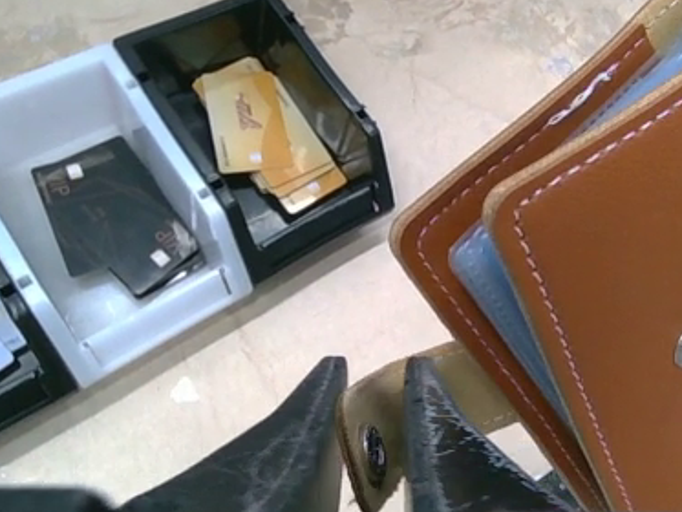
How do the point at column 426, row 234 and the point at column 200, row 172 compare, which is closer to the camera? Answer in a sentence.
When the point at column 426, row 234 and the point at column 200, row 172 are compared by distance to the camera, the closer is the point at column 426, row 234.
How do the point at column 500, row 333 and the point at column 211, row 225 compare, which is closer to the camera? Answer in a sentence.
When the point at column 500, row 333 and the point at column 211, row 225 are compared by distance to the camera, the closer is the point at column 500, row 333.
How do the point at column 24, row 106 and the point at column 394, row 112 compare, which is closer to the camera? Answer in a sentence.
When the point at column 24, row 106 and the point at column 394, row 112 are compared by distance to the camera, the closer is the point at column 24, row 106.
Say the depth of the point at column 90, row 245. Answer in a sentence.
The image puts the point at column 90, row 245 at a depth of 0.490 metres.
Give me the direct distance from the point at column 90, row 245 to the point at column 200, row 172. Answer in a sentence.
Between the point at column 90, row 245 and the point at column 200, row 172, the distance is 0.097 metres.
